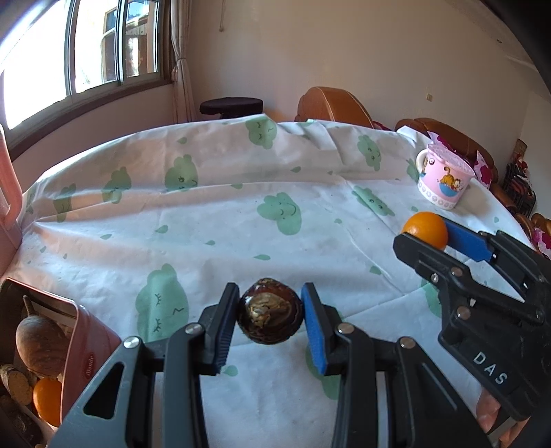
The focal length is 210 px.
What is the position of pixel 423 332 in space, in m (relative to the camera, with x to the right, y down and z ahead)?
(0.122, 0.076, 0.121)

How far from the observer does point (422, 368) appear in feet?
0.157

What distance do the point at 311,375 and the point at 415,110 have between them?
2852 mm

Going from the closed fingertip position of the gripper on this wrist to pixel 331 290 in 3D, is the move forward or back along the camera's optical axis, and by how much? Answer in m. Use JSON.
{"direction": "forward", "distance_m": 0.022}

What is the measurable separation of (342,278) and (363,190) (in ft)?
0.509

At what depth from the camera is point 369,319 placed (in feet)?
0.441

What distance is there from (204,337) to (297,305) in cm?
5.2

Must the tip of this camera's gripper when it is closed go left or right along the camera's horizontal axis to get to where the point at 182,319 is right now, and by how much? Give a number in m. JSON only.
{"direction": "left", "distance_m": 0.059}

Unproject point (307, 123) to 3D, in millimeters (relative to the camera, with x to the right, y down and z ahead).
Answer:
(61, -179, 298)

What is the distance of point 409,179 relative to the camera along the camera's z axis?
0.311 metres

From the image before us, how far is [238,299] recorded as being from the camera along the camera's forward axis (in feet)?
0.365

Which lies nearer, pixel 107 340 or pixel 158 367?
pixel 158 367

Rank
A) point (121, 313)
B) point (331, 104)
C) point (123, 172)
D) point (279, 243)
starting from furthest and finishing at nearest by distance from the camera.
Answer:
point (331, 104), point (123, 172), point (279, 243), point (121, 313)

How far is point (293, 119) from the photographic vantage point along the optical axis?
204.7 centimetres

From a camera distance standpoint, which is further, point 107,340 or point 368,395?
point 107,340

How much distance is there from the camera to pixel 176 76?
1.452m

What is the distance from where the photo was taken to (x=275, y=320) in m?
0.097

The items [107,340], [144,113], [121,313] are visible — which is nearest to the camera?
[107,340]

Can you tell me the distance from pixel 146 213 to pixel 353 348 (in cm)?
22.3

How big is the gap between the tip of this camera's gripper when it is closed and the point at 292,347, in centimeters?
4.1

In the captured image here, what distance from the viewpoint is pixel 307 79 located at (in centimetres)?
172.3

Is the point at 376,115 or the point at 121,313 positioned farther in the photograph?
the point at 376,115

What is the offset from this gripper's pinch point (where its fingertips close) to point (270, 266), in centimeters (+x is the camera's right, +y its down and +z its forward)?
(0.1, -1.0, 3.5)

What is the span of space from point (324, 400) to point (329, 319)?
0.064 metres

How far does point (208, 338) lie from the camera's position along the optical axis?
73mm

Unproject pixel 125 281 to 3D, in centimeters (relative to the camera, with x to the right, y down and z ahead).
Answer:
(-12.0, 3.8, 14.2)

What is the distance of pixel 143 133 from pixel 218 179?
139mm
